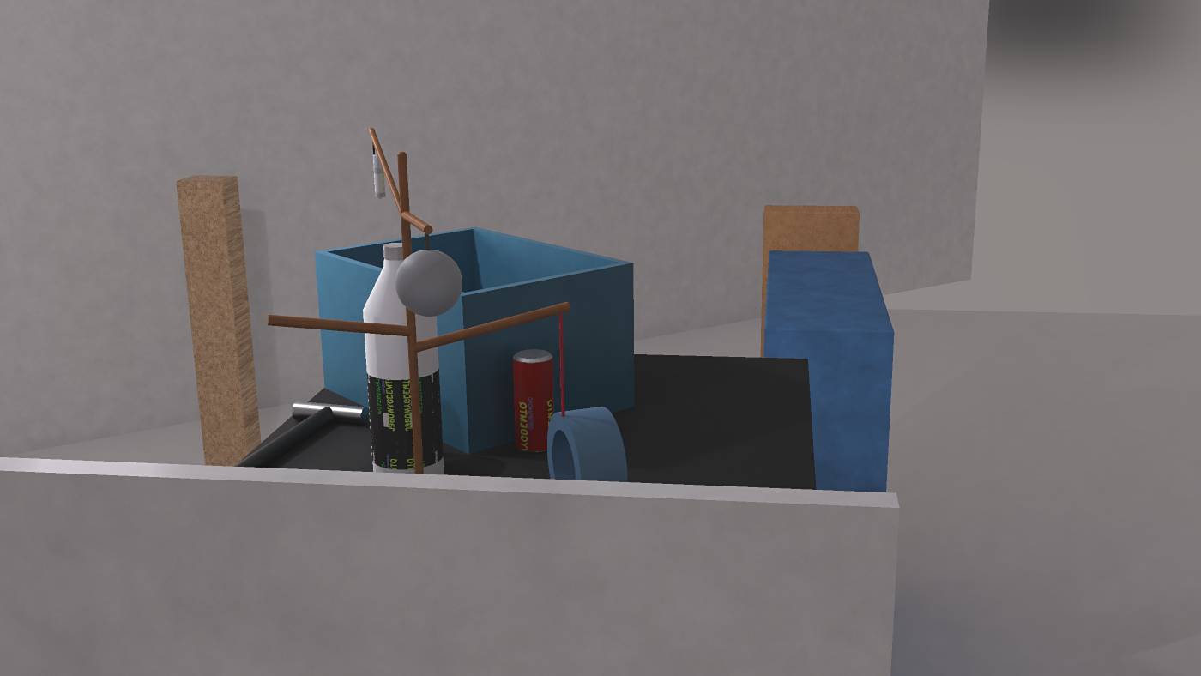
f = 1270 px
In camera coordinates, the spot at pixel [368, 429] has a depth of 1.82 m.
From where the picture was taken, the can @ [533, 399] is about 1.69 m away.
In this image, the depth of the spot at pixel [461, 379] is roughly 1.70 m.
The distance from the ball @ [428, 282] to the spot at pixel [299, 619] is 0.40 m.
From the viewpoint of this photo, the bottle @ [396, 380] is 1.53 m away.
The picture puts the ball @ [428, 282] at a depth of 1.05 m.
